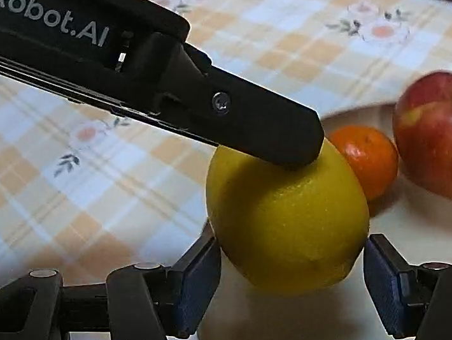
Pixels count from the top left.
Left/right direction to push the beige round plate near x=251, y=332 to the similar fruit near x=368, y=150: right.
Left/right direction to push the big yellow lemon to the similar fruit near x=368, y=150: right.
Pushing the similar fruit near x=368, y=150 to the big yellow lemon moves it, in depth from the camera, closer
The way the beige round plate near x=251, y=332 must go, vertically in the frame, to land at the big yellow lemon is up.
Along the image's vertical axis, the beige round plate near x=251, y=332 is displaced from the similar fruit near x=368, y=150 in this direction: down.
